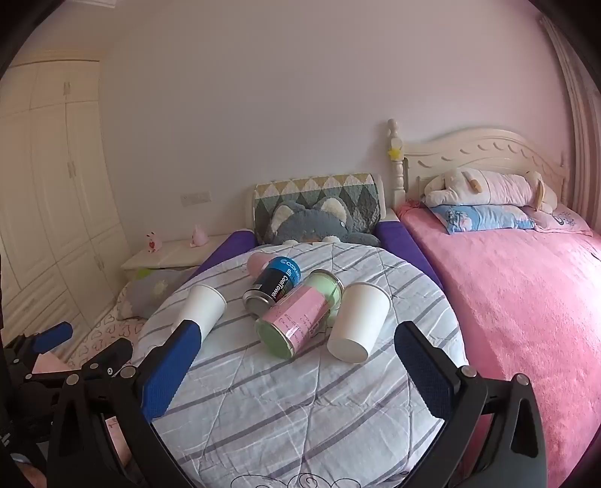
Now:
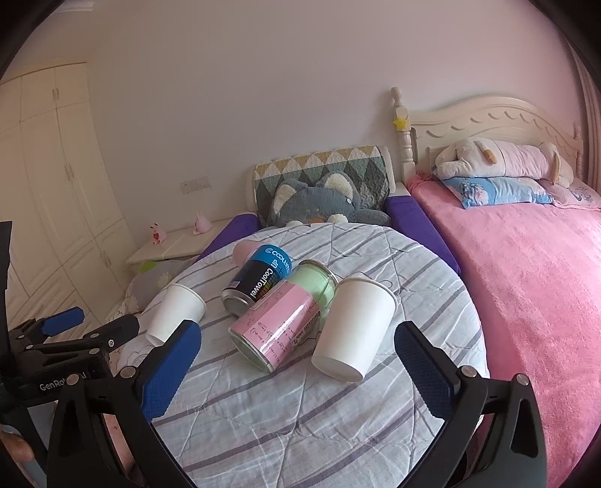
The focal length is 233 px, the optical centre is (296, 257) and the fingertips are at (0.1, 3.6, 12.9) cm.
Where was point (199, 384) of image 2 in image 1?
[224, 371]
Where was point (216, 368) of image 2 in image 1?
[239, 357]
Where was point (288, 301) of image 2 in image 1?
[306, 300]
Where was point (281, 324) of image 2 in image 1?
[302, 317]
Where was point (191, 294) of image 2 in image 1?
[215, 293]
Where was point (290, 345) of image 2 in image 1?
[308, 334]
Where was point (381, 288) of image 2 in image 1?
[381, 291]
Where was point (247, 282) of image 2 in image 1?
[268, 285]
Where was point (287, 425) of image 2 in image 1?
[308, 398]
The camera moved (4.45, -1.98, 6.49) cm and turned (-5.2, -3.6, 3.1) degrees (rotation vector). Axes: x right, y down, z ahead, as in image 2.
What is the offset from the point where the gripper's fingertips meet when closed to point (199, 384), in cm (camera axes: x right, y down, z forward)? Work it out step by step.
Match in image 1: (224, 371)
Lens distortion: too large to triangulate
Depth by eye ≈ 22.9 cm
Right of the camera ≈ -11.5 cm
Down from the camera ≈ 15.1 cm
Offset = (right, down, depth) - fingertips = (-11.5, 15.1, 22.9) - (0.1, 3.6, 12.9) = (-11.6, 11.5, 10.0) cm
Would the fingertips close on that exact spot? no
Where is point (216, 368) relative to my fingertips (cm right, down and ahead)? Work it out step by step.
Match in image 1: (239, 357)
Lens distortion: too large to triangulate
Depth by eye ≈ 24.9 cm
Right of the camera ≈ -9.7 cm
Down from the camera ≈ 13.5 cm
Offset = (right, down, depth) - fingertips = (-9.7, 13.5, 24.9) - (0.1, 3.6, 12.9) = (-9.8, 9.9, 12.0) cm
Would the fingertips close on that exact spot? no
